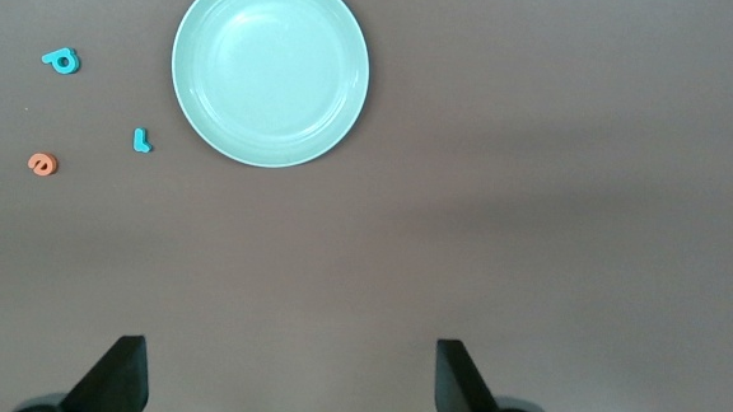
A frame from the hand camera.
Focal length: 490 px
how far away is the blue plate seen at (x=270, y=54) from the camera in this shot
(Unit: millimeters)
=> 514 mm
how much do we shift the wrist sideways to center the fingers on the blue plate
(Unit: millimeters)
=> Left by 47 mm
